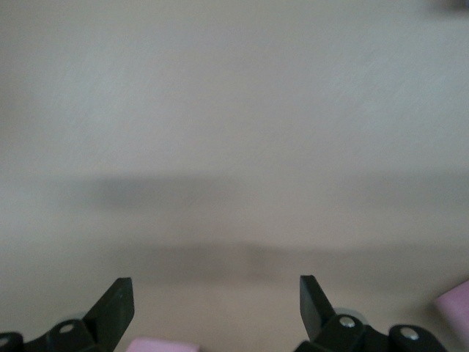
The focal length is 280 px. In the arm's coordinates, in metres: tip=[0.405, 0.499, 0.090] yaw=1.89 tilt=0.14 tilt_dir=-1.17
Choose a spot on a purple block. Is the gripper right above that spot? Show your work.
Purple block: pixel (453, 302)
Spot straight below the gripper: (237, 229)
Gap right in the picture: about 0.182 m
Gap up in the picture: about -0.057 m
Picture right, in the arm's axes = (cos(yaw), sin(yaw)) = (cos(1.89), sin(1.89)) = (-0.314, 0.949)
Picture up, in the arm's axes = (-sin(yaw), cos(yaw)) = (-0.949, -0.314)
Move = gap right * picture right + gap up * picture up = 0.182 * (-0.314, 0.949) + (-0.057) * (-0.949, -0.314) = (-0.003, 0.191) m
Target = tip + move = (0.405, 0.499) + (-0.003, 0.191) = (0.402, 0.690) m
Length of the move = sqrt((-0.003)^2 + 0.191^2) = 0.191 m
Lined up (within 0.02 m)? 0.191 >= 0.02, so no
